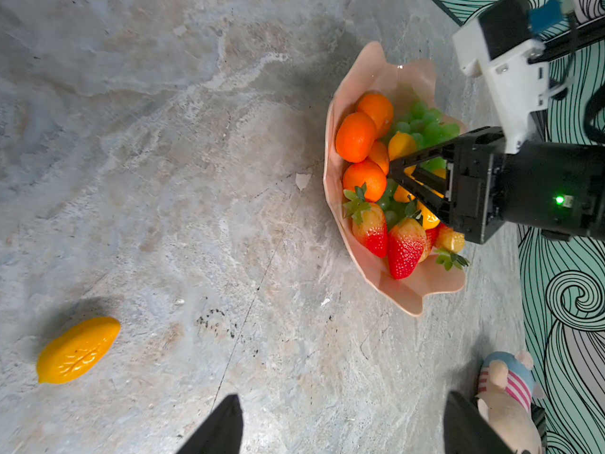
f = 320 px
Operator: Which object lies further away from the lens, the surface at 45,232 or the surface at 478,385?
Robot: surface at 478,385
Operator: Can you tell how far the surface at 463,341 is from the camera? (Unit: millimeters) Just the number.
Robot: 458
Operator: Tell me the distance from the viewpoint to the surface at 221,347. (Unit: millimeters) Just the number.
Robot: 252
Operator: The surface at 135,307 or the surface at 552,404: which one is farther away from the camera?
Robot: surface at 552,404
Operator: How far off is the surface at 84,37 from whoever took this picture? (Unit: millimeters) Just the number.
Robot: 219
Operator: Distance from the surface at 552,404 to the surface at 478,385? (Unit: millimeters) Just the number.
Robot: 352
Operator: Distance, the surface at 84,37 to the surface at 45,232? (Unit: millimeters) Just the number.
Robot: 116
